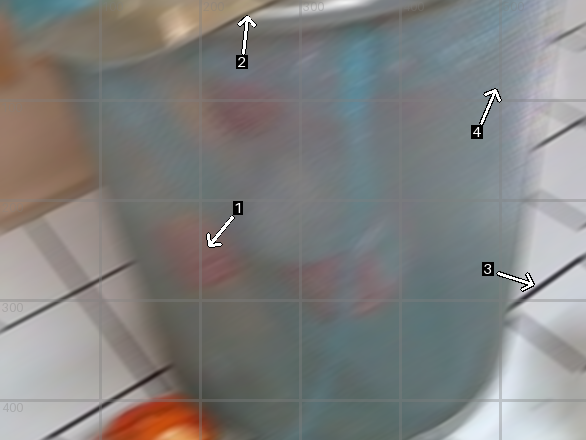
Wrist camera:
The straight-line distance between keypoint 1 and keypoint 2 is twelve centimetres.
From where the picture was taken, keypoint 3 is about fifty-four centimetres away.
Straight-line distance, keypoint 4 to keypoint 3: twenty-six centimetres.
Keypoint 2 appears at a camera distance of twenty-five centimetres.
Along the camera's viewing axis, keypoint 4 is thirty-one centimetres out.
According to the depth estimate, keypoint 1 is thirty-four centimetres from the camera.
